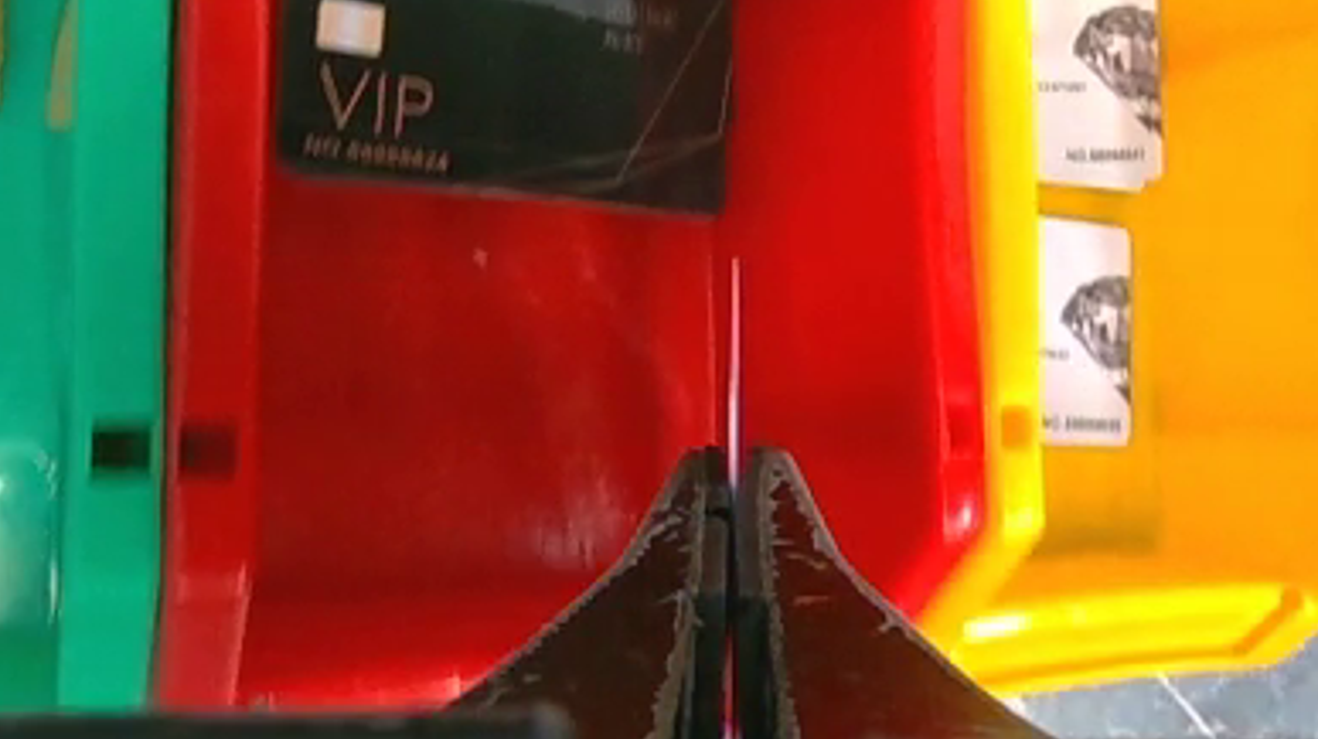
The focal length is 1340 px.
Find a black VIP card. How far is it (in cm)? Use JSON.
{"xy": [509, 5], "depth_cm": 24.7}
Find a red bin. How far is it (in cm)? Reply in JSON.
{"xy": [441, 393], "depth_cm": 24.8}
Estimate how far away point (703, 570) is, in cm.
10.8
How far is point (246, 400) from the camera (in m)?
0.162
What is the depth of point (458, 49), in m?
0.242
